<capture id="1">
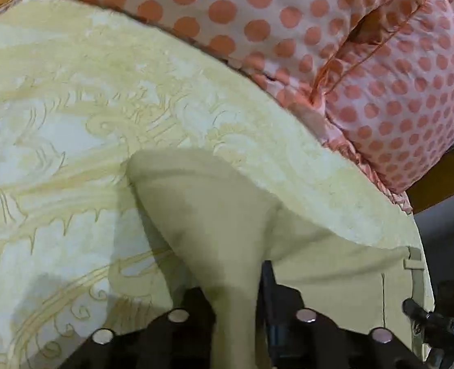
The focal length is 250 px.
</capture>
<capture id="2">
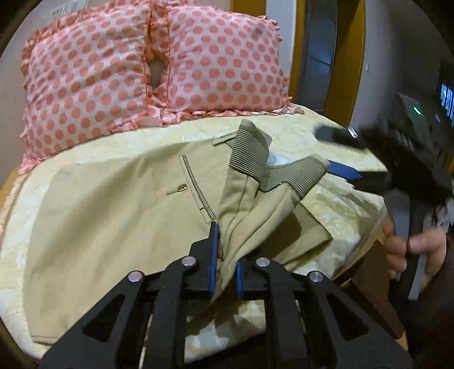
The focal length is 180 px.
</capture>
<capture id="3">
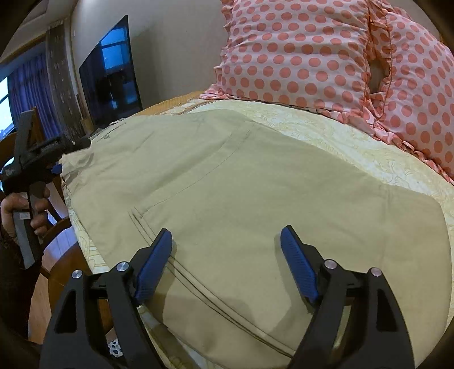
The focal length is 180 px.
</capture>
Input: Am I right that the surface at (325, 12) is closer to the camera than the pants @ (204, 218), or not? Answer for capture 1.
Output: No
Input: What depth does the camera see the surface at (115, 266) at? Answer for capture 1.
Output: 104mm
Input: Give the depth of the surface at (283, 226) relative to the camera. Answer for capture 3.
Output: 123mm
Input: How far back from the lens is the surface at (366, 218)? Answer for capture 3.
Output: 109mm
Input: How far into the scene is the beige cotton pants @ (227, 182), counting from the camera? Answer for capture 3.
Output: 167mm
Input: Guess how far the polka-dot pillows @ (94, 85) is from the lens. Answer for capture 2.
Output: 287mm
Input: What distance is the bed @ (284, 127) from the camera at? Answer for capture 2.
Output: 406mm
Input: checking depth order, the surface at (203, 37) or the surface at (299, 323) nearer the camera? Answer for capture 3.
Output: The surface at (299, 323)
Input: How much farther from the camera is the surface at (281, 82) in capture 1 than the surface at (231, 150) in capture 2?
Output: 52mm
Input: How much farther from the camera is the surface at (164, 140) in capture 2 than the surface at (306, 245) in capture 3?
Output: 239mm
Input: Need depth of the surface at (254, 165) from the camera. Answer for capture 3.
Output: 181mm
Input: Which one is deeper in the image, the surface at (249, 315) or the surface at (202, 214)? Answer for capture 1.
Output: The surface at (202, 214)
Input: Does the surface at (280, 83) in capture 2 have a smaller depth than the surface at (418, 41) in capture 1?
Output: No
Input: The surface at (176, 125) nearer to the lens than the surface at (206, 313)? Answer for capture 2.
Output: No
